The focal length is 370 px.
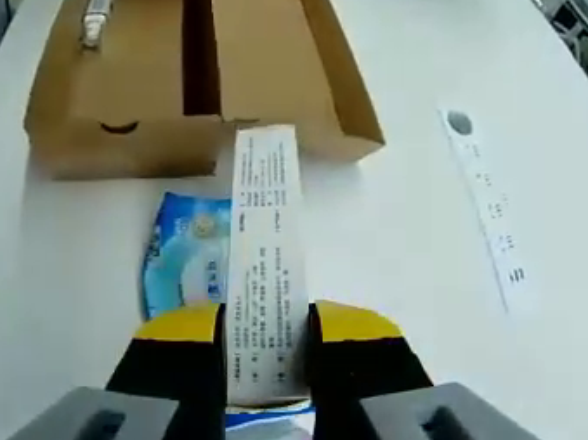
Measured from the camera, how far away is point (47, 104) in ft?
0.81

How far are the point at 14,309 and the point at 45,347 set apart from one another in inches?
1.68

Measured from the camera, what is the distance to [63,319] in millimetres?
247

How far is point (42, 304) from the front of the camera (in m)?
0.24

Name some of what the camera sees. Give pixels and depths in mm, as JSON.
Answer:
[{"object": "blue soft pack", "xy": [182, 257], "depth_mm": 258}, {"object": "socket strip", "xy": [484, 203], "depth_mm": 397}, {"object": "box", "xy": [182, 56], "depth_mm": 366}]

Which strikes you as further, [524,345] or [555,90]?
[555,90]

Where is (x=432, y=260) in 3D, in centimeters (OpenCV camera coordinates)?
(14.0, 4.6, 35.1)

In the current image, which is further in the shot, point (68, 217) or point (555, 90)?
point (555, 90)

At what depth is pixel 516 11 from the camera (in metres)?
0.67

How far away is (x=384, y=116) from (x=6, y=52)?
0.48 m

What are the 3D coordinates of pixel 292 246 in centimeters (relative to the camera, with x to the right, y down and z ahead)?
(-0.1, 0.9, 12.4)

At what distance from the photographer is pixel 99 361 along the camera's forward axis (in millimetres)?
245

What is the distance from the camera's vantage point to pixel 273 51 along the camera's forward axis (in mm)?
334

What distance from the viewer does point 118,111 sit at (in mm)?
322

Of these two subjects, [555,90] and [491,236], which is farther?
[555,90]

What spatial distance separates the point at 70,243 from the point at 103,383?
121 millimetres

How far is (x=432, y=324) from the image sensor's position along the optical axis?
1.070ft

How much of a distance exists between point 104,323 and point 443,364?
11.79 inches
